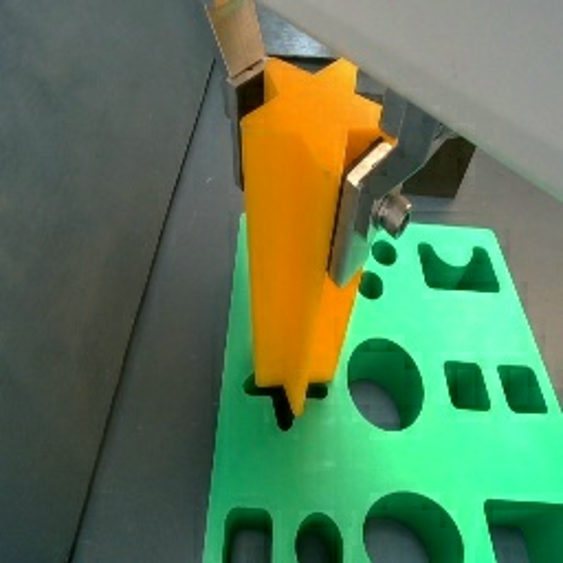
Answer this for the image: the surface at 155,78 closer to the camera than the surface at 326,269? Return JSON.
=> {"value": false}
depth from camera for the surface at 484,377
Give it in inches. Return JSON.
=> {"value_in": 9.5}
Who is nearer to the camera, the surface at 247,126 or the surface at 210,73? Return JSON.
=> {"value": "surface at 247,126"}
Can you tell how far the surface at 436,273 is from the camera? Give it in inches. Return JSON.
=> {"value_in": 11.9}
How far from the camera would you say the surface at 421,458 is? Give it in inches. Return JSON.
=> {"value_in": 8.4}
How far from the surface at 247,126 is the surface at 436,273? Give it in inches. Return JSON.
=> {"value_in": 9.1}
